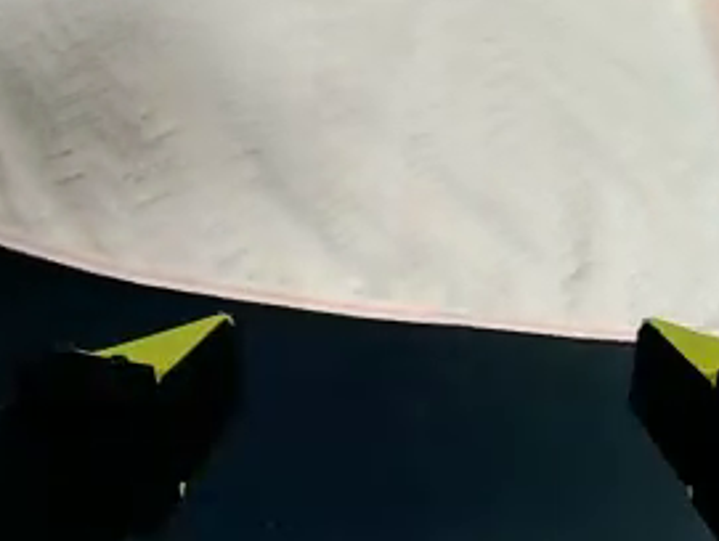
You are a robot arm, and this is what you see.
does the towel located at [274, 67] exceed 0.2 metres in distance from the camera yes
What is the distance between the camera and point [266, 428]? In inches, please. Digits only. 10.9
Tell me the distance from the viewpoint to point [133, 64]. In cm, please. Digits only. 28.6
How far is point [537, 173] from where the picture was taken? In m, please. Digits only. 0.331
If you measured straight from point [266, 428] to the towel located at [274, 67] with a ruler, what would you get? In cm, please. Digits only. 19.8
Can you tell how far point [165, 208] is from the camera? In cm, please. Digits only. 27.8
